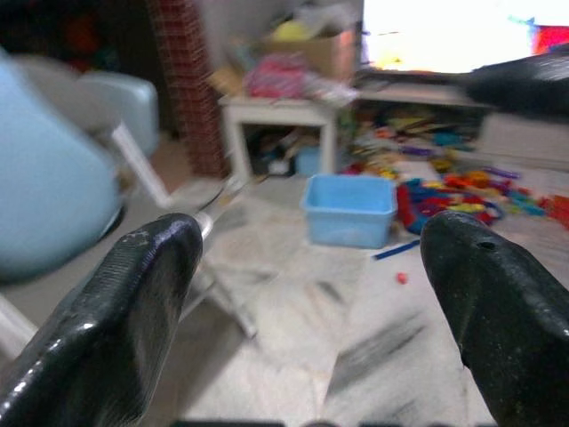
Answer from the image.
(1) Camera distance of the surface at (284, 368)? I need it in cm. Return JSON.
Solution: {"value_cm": 96.7}
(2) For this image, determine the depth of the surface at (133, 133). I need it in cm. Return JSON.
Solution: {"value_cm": 100.2}
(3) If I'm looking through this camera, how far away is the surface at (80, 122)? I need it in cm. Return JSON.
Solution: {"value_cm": 84.8}
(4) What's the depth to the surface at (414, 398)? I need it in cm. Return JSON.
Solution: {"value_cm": 87.4}
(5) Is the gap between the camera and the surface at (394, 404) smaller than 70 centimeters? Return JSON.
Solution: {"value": false}
